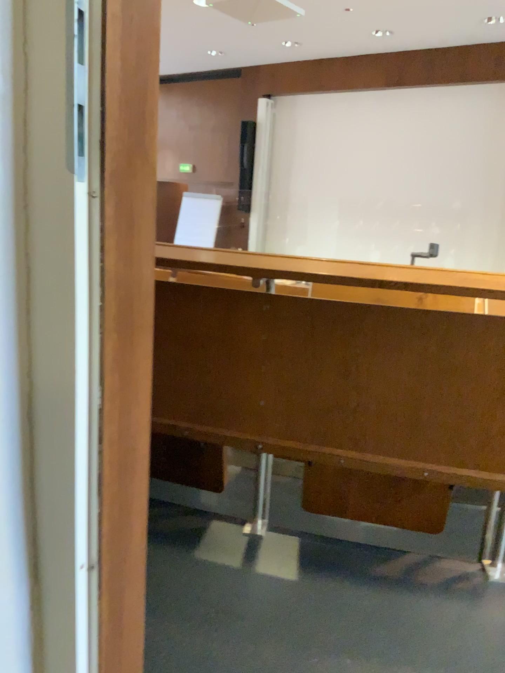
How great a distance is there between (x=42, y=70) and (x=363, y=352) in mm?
1064

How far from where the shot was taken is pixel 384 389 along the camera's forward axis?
1.41 metres

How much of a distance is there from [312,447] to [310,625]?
1.40 feet

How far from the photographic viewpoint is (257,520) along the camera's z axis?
162 cm

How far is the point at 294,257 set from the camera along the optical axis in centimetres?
132

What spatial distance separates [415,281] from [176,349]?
0.67 m

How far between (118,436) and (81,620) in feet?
0.66

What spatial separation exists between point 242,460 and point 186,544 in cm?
48

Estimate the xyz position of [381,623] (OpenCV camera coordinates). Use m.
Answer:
(0.29, 0.67, 1.27)

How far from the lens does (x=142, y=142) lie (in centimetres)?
56

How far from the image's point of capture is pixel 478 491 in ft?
7.02

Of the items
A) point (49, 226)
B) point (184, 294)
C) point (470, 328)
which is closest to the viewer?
point (49, 226)

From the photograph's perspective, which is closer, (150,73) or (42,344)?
(42,344)

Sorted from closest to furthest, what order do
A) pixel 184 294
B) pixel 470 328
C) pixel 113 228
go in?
pixel 113 228, pixel 470 328, pixel 184 294

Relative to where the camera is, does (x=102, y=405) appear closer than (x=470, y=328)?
Yes

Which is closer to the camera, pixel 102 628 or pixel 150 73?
pixel 150 73

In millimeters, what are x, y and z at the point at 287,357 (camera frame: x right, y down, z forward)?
(91, 74, 1452)

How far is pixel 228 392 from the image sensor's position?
5.01 feet

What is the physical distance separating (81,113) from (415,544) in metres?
1.91

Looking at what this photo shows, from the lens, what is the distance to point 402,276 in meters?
1.20

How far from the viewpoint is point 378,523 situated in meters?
1.69

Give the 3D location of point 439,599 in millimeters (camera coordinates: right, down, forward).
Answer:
(455, 655, 1360)

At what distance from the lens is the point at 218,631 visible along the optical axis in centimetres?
120
